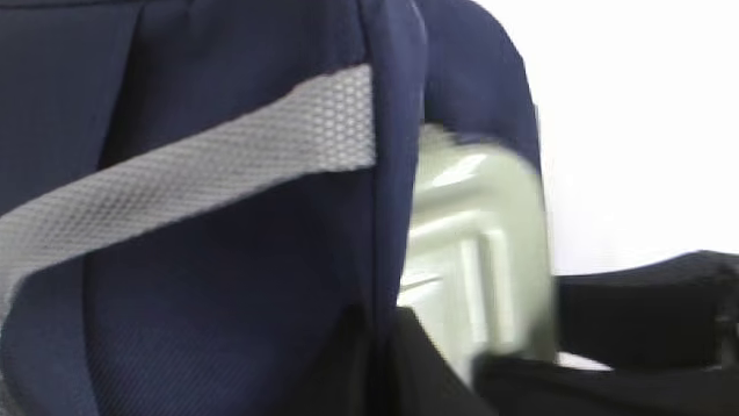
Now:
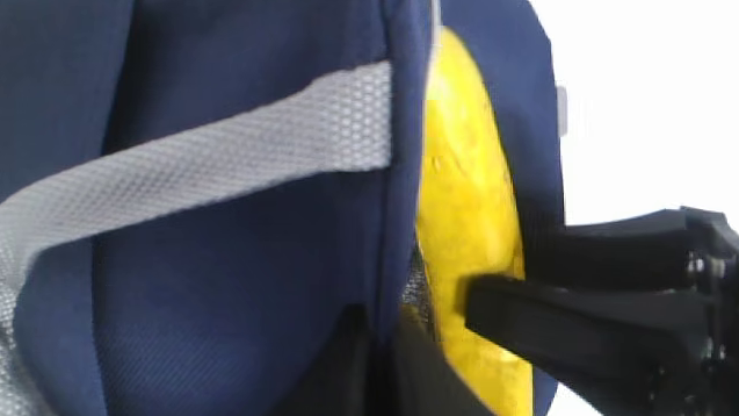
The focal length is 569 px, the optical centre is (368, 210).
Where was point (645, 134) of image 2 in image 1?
[626, 146]
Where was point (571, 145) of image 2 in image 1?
[553, 162]
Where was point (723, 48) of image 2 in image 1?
[697, 59]
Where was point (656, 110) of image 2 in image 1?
[635, 123]
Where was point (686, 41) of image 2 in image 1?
[659, 55]
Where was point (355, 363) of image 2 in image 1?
on the gripper
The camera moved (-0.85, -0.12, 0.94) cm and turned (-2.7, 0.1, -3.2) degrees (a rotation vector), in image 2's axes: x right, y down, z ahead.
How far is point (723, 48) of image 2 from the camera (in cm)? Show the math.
In image 1: (697, 59)
Lens distortion: small
Without the rotation = (697, 59) rotated by (2.7, -0.1, 3.2) degrees = (709, 49)
Parallax in x = 709 - 723 = -14 px
Pixels from centre = 709 - 368 = 341 px
Depth = (focal length × move right - pixels from centre × move ahead) / parallax = (569 × (-0.85) - 341 × 0.94) / (-14) = (-483.65 - 320.54) / (-14) = -804.19 / (-14) = 57.4 cm
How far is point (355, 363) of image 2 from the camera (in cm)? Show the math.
In image 1: it moves with the camera, so can't triangulate
Depth ≈ 9.2 cm
